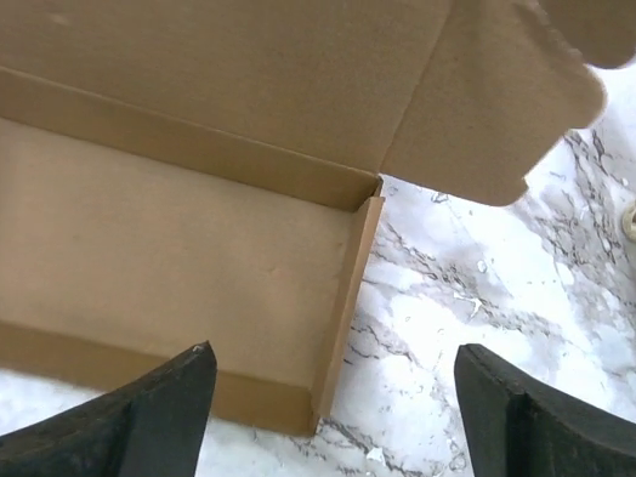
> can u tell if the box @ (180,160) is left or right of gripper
Left!
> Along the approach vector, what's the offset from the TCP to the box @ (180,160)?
103 mm more.
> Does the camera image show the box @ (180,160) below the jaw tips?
No.
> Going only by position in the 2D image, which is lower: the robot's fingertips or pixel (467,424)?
In the 2D image, pixel (467,424) appears lower than the robot's fingertips.
